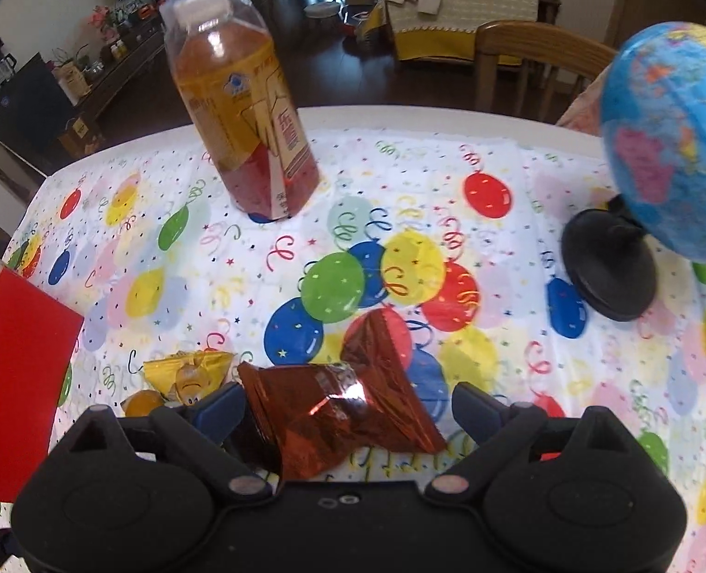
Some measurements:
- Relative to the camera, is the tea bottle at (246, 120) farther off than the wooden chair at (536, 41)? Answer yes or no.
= No.
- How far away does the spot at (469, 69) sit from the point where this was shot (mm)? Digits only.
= 1554
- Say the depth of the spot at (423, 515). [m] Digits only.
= 0.048
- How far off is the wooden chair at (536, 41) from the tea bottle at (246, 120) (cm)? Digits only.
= 52.7
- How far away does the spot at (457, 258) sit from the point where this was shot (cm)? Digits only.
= 23.8
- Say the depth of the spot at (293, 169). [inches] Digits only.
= 9.4
